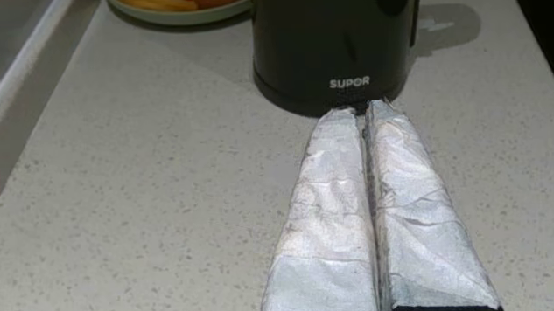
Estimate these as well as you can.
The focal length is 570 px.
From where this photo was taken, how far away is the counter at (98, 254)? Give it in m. about 0.389 m
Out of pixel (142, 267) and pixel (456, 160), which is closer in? pixel (142, 267)
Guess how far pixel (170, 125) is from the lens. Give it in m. about 0.480 m
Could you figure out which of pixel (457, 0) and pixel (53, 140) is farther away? pixel (457, 0)
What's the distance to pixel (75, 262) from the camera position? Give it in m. about 0.385 m
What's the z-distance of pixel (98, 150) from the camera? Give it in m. about 0.460 m
